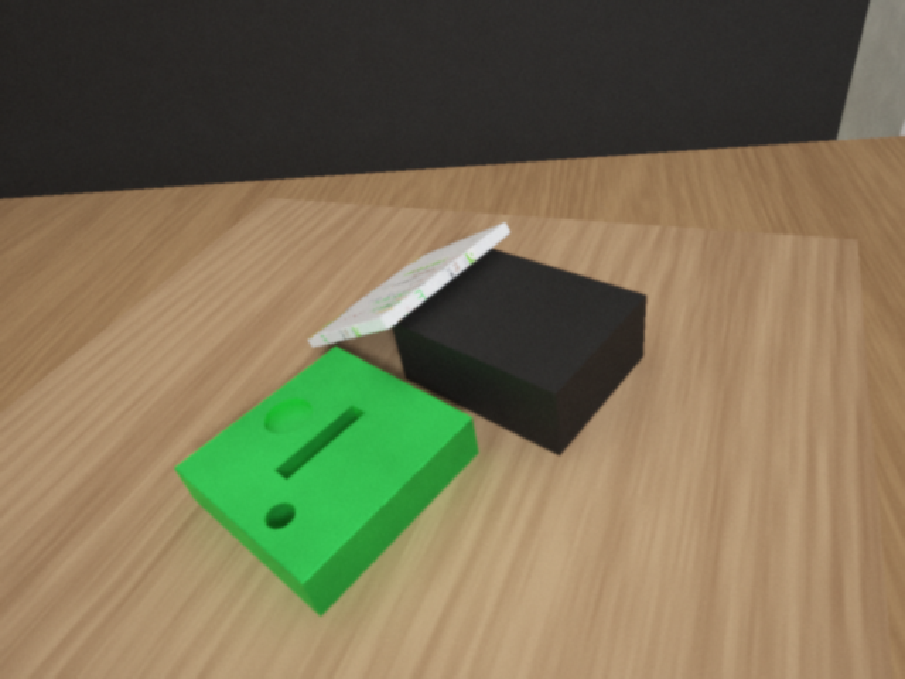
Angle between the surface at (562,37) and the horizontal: 90°
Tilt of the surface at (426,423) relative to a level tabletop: 0°
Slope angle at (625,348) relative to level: 90°
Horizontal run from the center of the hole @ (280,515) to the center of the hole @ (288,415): 2.2 in
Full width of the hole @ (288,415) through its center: 0.9 in
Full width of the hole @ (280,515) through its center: 0.5 in
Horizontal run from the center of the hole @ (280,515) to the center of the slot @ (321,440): 1.6 in
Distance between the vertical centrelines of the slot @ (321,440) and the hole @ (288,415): 1.0 in
